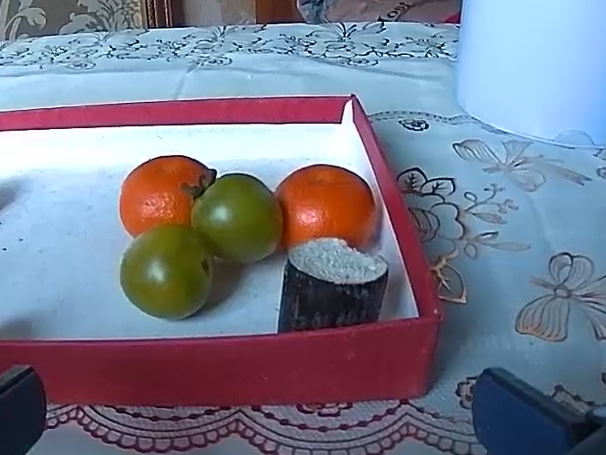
- width across the green tomato at (x=169, y=265): 34 mm
- the green tomato at (x=169, y=265) distance from viewpoint: 222 mm
